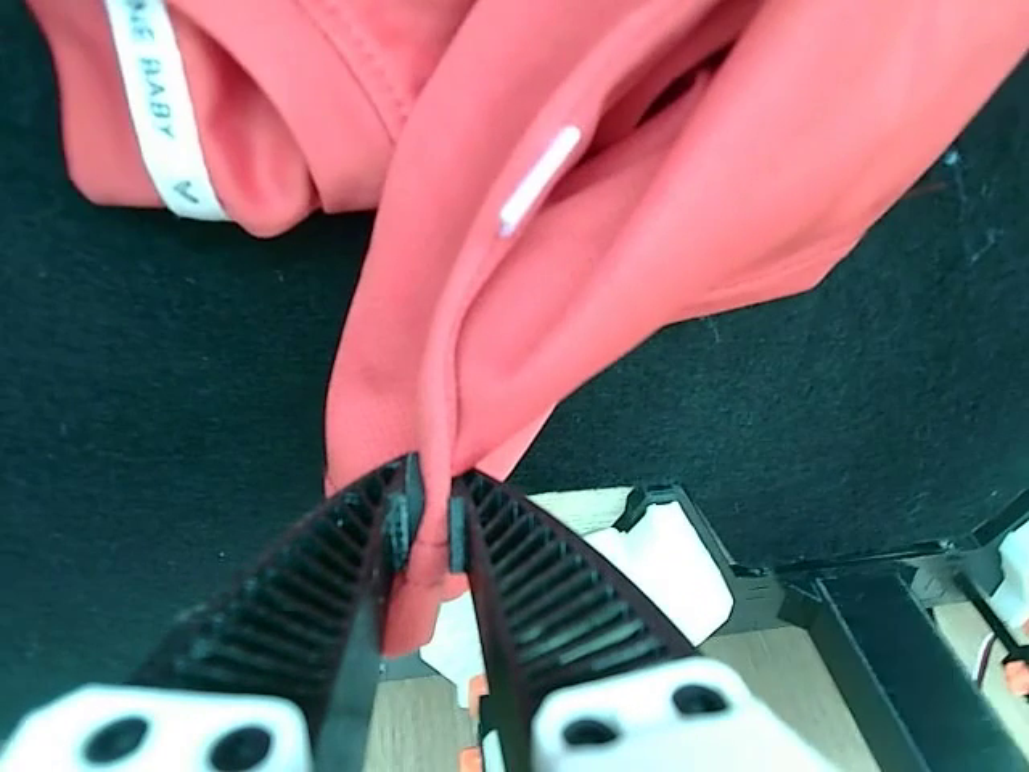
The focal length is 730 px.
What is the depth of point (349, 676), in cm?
9.0
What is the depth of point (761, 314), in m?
0.219
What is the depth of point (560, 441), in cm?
23.8
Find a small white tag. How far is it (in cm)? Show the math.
Pixel: (151, 68)
Endpoints: (133, 119), (190, 103)
Apparent size = √((190 - 133)² + (119 - 103)²) = 59 px
Physical size ≈ 1.1 cm
Depth = focal length × physical size / apparent size = 730 × 1.1 / 59 = 13.6 cm
